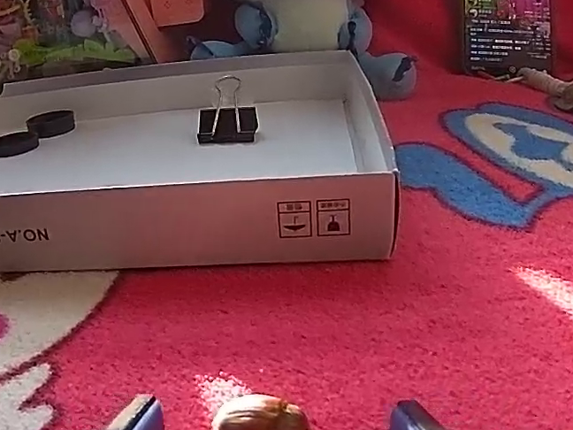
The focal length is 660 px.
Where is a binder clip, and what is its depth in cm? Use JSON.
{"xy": [227, 121], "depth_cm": 38.3}
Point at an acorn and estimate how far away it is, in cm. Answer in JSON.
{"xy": [266, 429], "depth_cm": 15.8}
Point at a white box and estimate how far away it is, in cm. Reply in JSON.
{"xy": [114, 194], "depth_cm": 23.7}
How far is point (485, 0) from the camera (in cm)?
48.8
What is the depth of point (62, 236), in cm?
24.6
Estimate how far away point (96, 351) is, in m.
0.21
